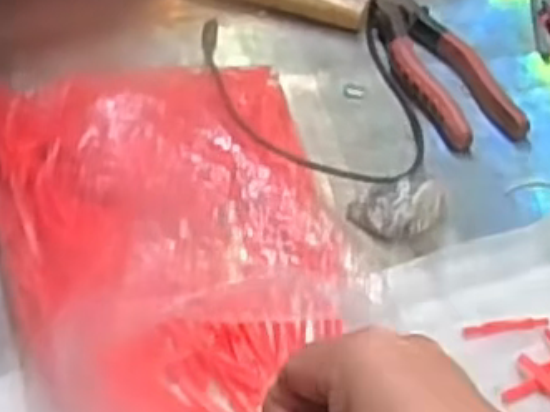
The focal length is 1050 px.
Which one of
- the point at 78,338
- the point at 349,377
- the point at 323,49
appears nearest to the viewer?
the point at 349,377

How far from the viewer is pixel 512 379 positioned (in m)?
0.50

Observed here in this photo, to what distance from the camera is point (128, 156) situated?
542mm

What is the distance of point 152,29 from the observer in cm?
69.9

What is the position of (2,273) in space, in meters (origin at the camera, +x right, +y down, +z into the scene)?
(-0.135, 0.033, 0.529)

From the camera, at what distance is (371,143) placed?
628 mm

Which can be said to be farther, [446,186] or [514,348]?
[446,186]

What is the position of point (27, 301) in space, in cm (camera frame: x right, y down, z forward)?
(-11.7, 4.5, 50.7)

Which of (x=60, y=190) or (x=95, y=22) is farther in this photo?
(x=95, y=22)

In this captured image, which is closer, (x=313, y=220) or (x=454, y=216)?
(x=313, y=220)

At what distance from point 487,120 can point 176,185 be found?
0.714ft

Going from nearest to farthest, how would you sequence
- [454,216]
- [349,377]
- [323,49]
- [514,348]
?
[349,377] < [514,348] < [454,216] < [323,49]

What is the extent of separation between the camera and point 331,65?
2.229ft

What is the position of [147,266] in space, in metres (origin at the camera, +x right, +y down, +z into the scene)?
(-0.056, 0.026, 0.464)

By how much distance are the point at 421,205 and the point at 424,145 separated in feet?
0.26

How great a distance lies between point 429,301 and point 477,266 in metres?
0.04

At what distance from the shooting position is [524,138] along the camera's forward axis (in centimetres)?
63.3

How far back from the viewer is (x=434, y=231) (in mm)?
579

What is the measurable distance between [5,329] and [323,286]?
154mm

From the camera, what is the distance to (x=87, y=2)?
28.07 inches

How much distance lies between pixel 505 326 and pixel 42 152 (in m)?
0.26

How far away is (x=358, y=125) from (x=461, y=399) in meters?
0.32

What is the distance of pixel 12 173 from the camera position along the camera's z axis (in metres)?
0.56
